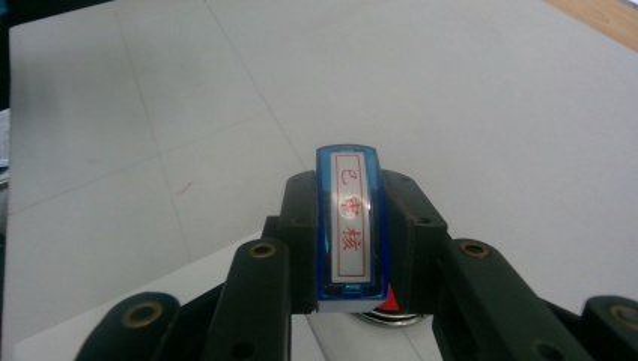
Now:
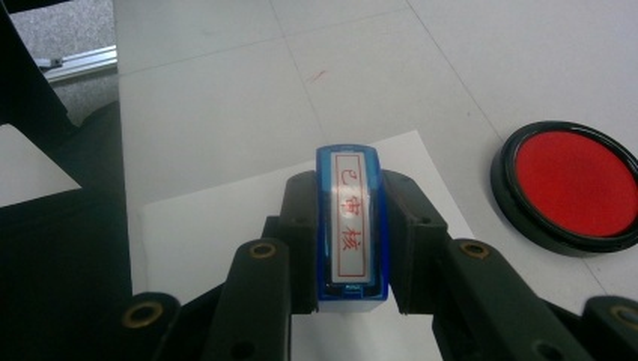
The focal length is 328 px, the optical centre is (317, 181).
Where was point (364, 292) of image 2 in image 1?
on the gripper
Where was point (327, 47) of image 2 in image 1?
[195, 159]
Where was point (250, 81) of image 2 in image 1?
[126, 203]
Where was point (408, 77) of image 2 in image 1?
[263, 177]
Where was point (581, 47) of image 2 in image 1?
[411, 126]
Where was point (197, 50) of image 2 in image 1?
[82, 179]
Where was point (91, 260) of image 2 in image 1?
out of view
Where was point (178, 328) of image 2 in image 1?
on the gripper
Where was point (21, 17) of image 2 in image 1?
out of view
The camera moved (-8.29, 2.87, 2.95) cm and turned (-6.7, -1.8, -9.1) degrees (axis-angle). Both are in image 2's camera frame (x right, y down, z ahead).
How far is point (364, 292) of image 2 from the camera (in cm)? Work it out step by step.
In image 1: it moves with the camera, so can't triangulate
Depth ≈ 7.6 cm
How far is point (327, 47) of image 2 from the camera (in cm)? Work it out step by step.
In image 1: (195, 159)
Lens distortion: small
Without the rotation = (195, 159) rotated by (6.7, 1.8, 9.1) degrees = (213, 102)
Disparity in x = 213 - 327 = -114 px
Pixels from centre = 213 - 317 = -104 px
Depth = (focal length · move right - pixels from centre · move ahead) / disparity = (328 · (-8.29) - (-104) · 2.95) / (-114) = (-2719.12 - (-306.8)) / (-114) = -2412.32 / (-114) = 21.2 cm
